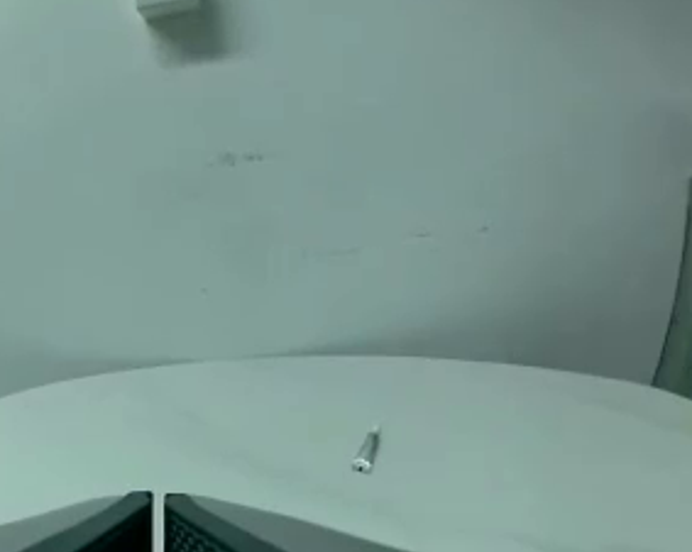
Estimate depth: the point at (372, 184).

~57.7 centimeters.

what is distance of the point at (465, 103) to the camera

~58.9 centimeters.

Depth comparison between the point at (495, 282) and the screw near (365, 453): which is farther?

The point at (495, 282).

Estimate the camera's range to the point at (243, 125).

~50.3 centimeters.

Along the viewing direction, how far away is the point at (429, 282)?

~63.8 centimeters.

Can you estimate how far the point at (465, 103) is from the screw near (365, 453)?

~51.2 centimeters.

